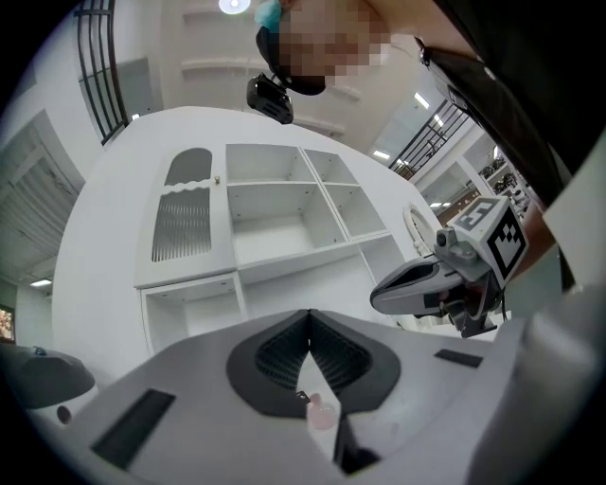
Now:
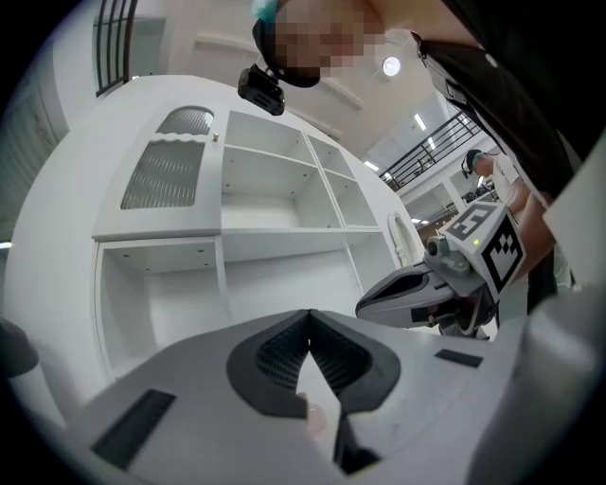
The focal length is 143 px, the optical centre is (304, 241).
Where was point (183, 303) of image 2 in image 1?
[215, 323]
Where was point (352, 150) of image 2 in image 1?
[357, 145]
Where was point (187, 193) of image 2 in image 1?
[203, 239]
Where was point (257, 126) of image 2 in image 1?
[254, 152]
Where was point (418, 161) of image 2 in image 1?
[429, 142]
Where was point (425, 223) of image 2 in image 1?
[447, 205]
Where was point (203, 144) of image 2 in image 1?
[207, 189]
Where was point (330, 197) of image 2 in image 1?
[333, 212]
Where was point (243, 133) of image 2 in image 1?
[243, 164]
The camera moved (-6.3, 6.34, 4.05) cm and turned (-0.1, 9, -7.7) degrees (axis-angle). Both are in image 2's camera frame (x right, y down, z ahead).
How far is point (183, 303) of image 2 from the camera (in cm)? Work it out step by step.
Match in image 1: (215, 323)
Lens distortion: too large to triangulate
Estimated depth ≈ 36.6 cm
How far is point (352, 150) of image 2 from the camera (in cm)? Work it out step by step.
Match in image 1: (357, 145)
Lens distortion: too large to triangulate
Estimated depth ≈ 465.6 cm
